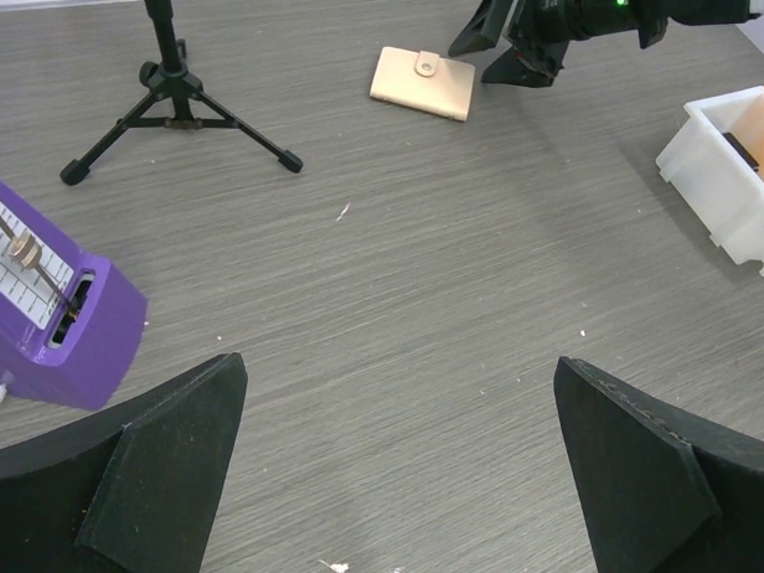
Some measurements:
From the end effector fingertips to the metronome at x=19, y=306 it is 26 centimeters.
